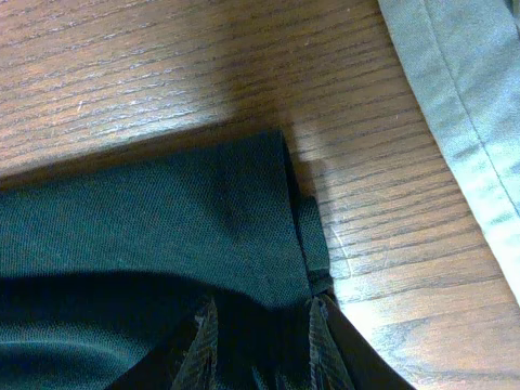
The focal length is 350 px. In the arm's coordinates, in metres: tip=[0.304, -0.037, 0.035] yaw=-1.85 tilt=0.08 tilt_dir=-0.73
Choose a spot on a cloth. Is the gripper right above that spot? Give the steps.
Cloth: at (497, 54)
Going straight down, the gripper lands at: (261, 257)
Gap right in the image ≈ 0.074 m
Gap up in the image ≈ 0.068 m
Image right, in the arm's axes = (cos(yaw), sin(yaw)) = (cos(-1.85), sin(-1.85)) = (-0.276, -0.961)
Image up, in the arm's axes = (-sin(yaw), cos(yaw)) = (0.961, -0.276)
Move = gap right × image right + gap up × image up = 0.074 × (-0.276, -0.961) + 0.068 × (0.961, -0.276) = (0.045, -0.090) m
New position = tip + move = (0.304, -0.037) + (0.045, -0.090) = (0.349, -0.127) m
Length of the move = √(0.045² + (-0.090)²) = 0.101 m
Lined up (within 0.02 m)? 0.101 ≥ 0.02, so no
